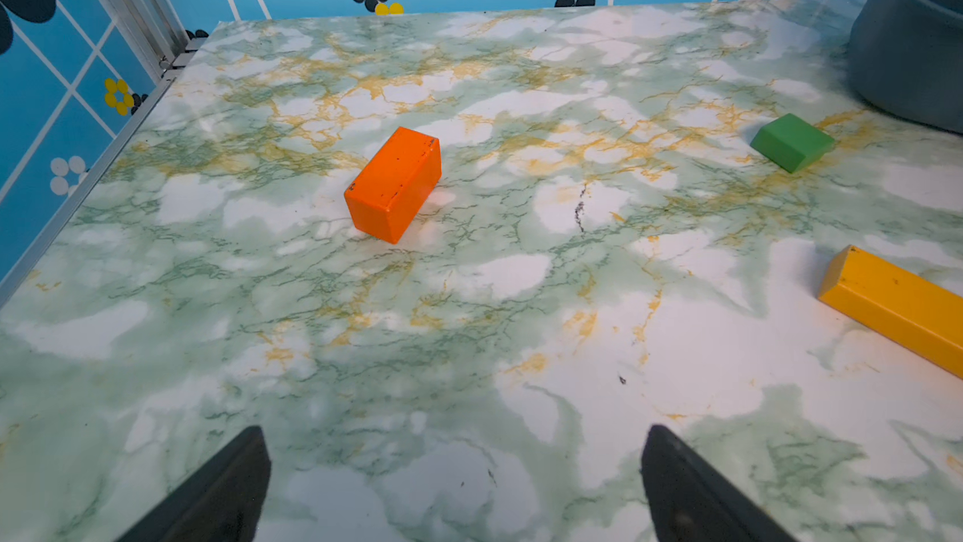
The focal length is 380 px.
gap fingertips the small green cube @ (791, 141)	11.1 inches
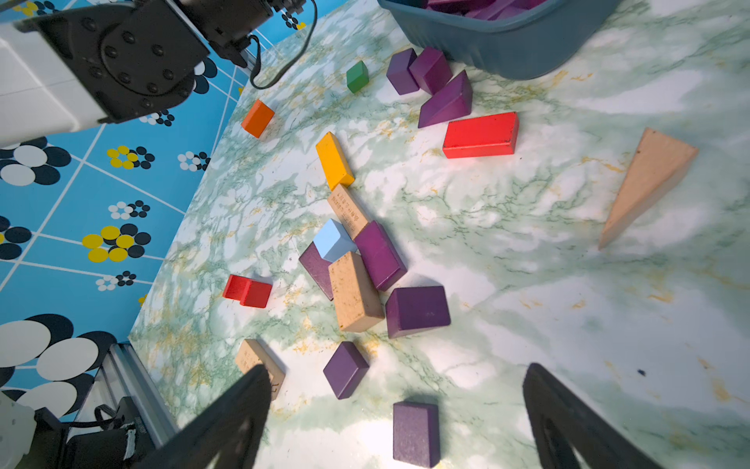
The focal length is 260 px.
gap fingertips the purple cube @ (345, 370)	5.5 inches
